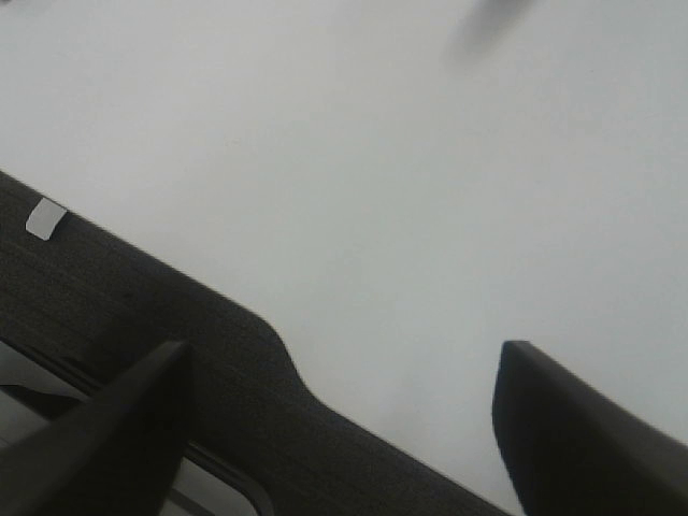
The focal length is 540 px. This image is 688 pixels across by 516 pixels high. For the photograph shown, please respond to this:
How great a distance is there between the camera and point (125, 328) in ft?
3.710

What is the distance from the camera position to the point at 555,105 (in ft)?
1.190

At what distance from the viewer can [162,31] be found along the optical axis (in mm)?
376

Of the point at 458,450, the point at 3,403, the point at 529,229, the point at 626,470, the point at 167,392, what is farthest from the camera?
the point at 3,403

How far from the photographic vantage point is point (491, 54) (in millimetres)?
375

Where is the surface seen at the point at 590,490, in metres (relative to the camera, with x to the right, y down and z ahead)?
(0.037, 0.038, 0.081)

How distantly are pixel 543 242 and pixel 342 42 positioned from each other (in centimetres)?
19.1

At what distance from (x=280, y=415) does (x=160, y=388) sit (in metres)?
1.056

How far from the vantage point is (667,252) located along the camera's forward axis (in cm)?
33.2

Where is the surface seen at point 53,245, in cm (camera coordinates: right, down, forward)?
(-62.9, 1.3, 117.3)

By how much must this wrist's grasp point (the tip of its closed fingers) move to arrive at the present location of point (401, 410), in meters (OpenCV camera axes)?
(0.032, 0.065, 0.185)

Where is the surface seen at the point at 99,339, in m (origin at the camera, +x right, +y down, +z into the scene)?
(-0.508, 0.207, 1.124)

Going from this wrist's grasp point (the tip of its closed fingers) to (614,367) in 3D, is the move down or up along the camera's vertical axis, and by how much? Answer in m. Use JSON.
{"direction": "down", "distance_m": 0.042}

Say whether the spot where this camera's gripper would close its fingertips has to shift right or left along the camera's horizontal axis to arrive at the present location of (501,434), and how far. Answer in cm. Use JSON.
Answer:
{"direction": "right", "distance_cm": 3.4}

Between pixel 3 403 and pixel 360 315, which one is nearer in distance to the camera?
pixel 360 315

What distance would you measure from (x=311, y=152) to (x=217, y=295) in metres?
0.109

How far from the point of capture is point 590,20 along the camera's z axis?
384 millimetres

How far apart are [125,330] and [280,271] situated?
920 millimetres

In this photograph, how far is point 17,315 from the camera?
44.68 inches

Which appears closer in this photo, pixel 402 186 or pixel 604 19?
pixel 402 186

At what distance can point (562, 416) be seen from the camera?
0.090 metres

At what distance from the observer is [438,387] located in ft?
1.014

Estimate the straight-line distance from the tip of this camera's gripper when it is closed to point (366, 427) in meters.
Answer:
0.201

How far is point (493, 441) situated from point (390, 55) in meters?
0.255

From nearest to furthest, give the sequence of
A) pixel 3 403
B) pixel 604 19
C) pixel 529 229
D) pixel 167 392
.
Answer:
pixel 167 392, pixel 529 229, pixel 604 19, pixel 3 403

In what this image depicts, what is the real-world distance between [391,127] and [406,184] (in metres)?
0.042

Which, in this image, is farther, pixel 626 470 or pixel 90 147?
pixel 90 147
